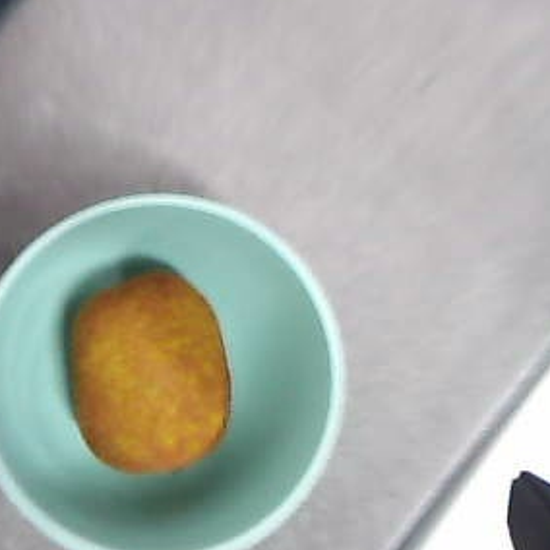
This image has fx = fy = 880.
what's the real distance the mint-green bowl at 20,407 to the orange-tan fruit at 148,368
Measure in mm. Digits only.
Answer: 48
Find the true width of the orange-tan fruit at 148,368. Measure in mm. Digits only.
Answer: 55
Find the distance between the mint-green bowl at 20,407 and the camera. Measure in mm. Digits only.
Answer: 307
